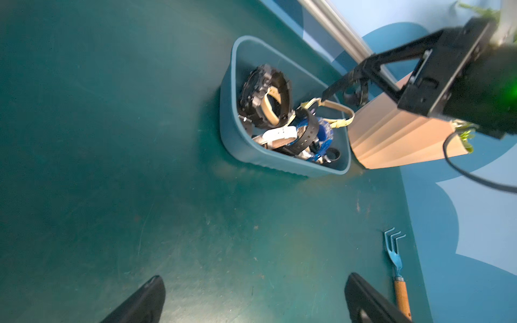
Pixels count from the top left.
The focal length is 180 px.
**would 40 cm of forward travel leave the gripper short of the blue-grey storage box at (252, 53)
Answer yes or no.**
no

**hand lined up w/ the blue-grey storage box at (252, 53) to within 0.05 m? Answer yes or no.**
no

